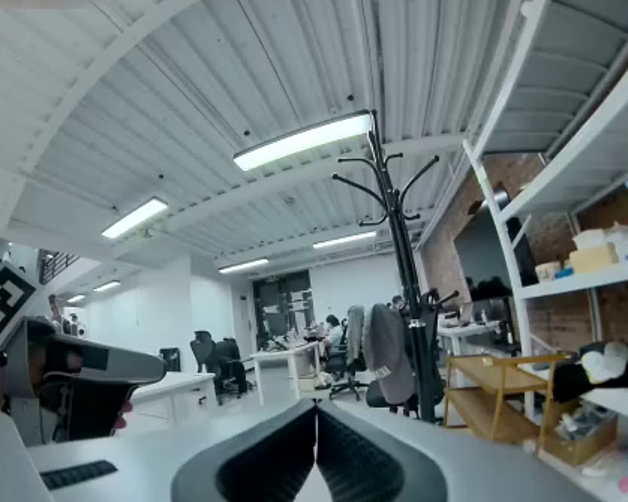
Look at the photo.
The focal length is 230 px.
Between point (x=477, y=183) and the stand @ (x=409, y=280), the distance is 2.27m.
Between point (x=315, y=234) and point (x=378, y=171), the distance is 3.69m.
In this image, the depth of point (x=477, y=183) is roughly 2.18m.
The distance between the lens and the stand @ (x=409, y=280) is 0.68m.
The z-distance from the camera to point (x=474, y=200) is 2.32m.
The z-distance from the camera to point (x=281, y=328) is 2.93m.
Straight-line distance, point (x=367, y=92) to point (x=474, y=200): 1.71m.
